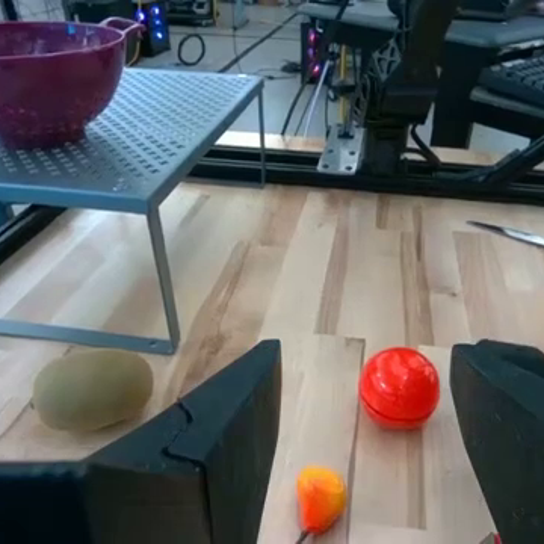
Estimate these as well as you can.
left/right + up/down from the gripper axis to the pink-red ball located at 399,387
To center the pink-red ball located at 399,387 on the tool axis, the gripper moves 38 mm to the right and 118 mm down.

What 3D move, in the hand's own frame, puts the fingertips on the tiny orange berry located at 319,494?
It's 12 mm to the left, 147 mm down and 113 mm forward in the gripper's frame.

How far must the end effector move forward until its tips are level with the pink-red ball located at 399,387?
174 mm in the pointing direction.

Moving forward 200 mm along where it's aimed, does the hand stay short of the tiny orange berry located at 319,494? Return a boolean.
False

